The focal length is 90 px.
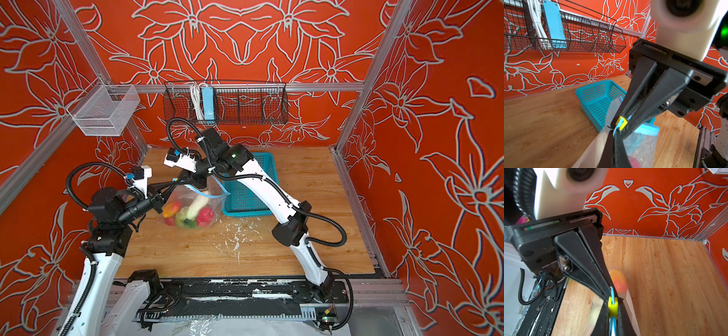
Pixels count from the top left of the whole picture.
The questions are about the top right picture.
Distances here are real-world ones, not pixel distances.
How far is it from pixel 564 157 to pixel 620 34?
2.434 ft

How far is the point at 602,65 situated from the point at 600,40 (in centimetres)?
19.7

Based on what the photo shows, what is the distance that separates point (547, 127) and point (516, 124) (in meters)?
0.115

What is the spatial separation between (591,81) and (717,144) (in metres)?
0.746

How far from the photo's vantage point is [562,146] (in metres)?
0.359

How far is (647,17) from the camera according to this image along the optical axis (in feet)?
2.635

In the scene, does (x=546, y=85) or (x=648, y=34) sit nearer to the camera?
(x=546, y=85)

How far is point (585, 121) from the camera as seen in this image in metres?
0.466

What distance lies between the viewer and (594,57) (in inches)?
26.61

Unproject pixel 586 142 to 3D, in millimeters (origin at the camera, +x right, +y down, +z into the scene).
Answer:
(-123, 225, 397)

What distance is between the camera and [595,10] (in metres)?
0.505

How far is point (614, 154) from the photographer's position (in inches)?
2.70

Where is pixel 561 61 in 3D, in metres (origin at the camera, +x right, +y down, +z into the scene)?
(-0.316, -0.125, 0.538)

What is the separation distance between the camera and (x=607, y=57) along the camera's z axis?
762 millimetres

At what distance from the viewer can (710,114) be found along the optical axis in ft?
2.172

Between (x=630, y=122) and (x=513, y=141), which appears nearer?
(x=630, y=122)

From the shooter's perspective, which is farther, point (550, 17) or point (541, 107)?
point (541, 107)
